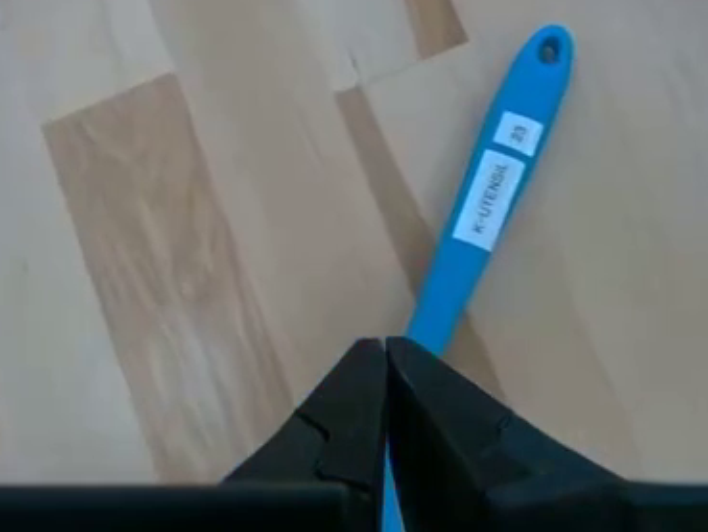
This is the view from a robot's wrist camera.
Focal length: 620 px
- How far away from the viewer does the blue spatula at (490, 204) sit? Use a full sentence.
- The camera sees the blue spatula at (490, 204) at a depth of 0.172 m.
- Need the farther of the spot at pixel (306, 471) and the spot at pixel (233, 175) from the camera. Use a full sentence.
- Of the spot at pixel (306, 471) and the spot at pixel (233, 175), the one with the larger depth is the spot at pixel (233, 175).
- distance camera the spot at pixel (436, 96)
Use a full sentence.
- By my estimate, the spot at pixel (436, 96) is 0.187 m from the camera.
